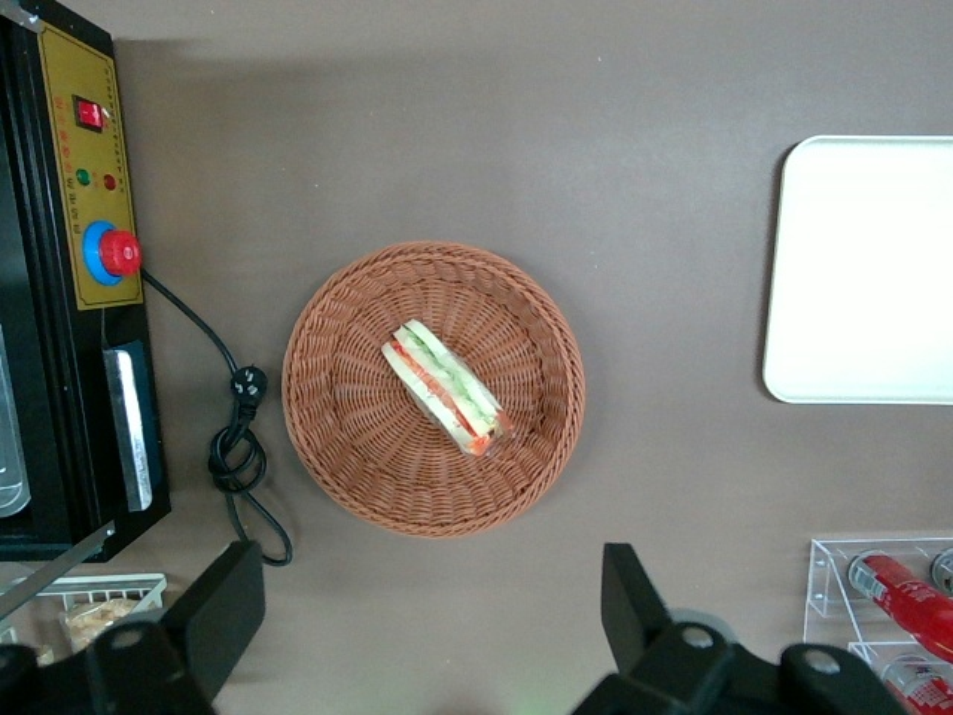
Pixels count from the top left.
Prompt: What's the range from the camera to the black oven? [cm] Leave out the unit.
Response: 50.0

